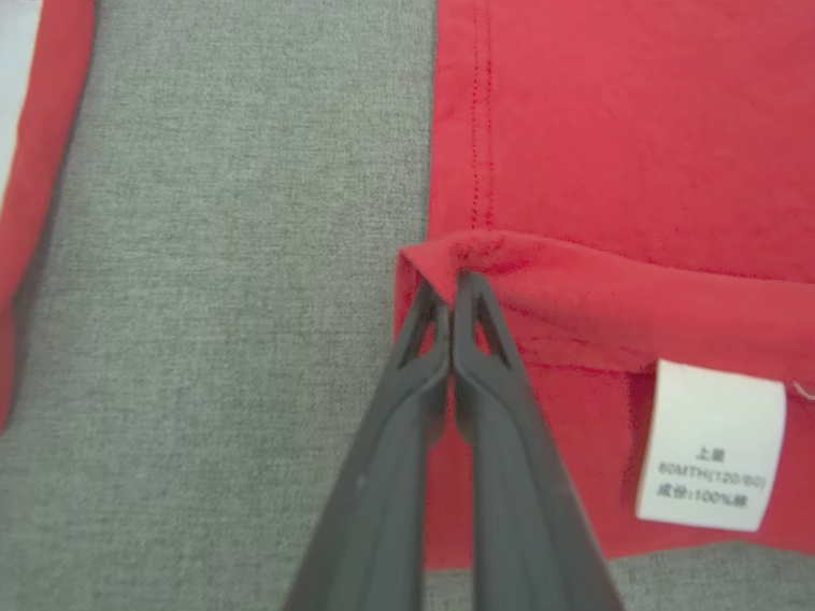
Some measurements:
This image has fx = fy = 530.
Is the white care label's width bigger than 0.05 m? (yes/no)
No.
